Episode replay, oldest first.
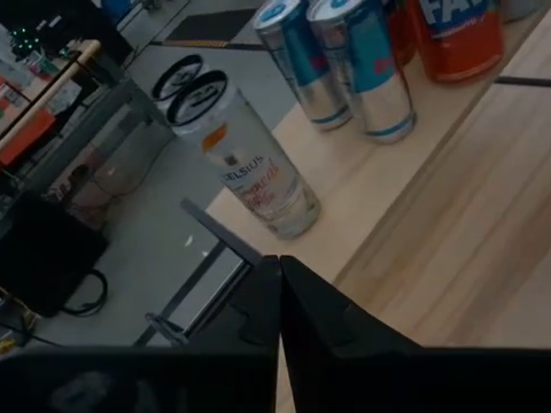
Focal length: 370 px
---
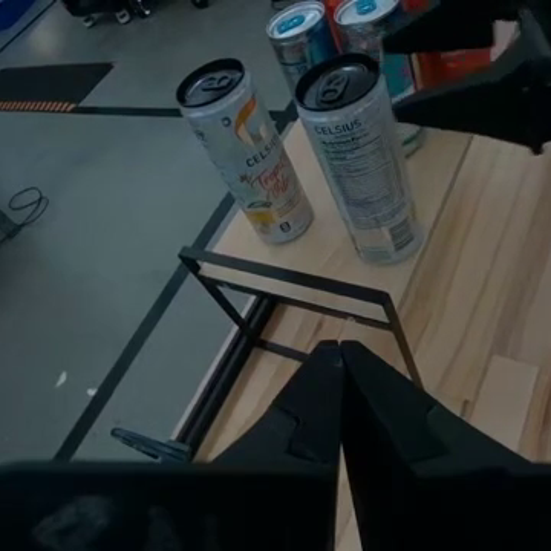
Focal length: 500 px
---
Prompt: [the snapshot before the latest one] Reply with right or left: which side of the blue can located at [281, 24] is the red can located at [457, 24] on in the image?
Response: right

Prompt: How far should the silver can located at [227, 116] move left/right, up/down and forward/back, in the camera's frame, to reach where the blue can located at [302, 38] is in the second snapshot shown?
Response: right by 0.053 m, up by 0.082 m and forward by 0.055 m

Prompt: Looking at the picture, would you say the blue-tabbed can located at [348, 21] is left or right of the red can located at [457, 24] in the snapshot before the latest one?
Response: left

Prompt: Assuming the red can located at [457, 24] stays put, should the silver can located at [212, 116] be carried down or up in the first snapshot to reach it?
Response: up

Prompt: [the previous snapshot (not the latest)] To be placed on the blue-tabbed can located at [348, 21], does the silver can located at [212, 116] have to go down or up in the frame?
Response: up

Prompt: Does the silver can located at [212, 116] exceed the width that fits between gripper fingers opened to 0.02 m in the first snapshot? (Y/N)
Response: Y

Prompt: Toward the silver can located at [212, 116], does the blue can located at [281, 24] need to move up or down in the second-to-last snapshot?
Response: down

